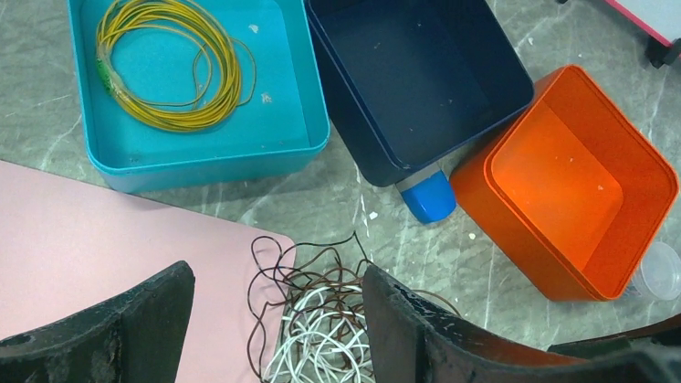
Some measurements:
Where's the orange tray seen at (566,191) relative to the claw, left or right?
right
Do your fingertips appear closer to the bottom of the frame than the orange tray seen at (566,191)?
yes
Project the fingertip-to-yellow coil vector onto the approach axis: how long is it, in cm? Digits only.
27.5
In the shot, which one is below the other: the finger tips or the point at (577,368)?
the point at (577,368)
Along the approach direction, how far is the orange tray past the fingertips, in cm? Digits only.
23.1
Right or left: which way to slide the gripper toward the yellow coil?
left
